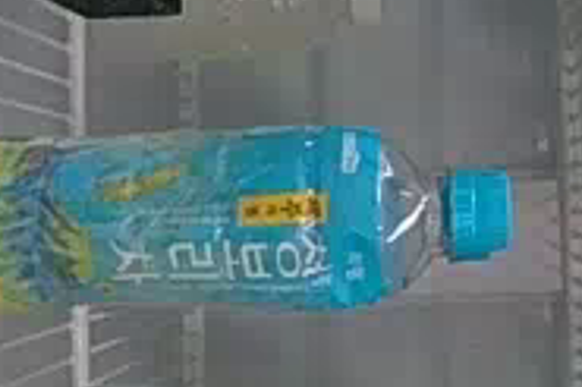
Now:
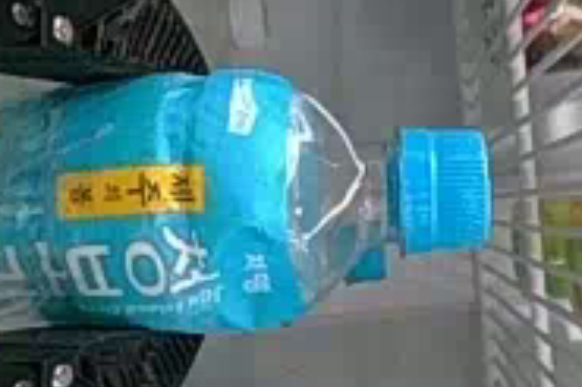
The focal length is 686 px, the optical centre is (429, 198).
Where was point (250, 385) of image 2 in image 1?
[332, 359]
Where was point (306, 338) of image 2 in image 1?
[391, 316]
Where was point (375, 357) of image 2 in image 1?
[458, 340]
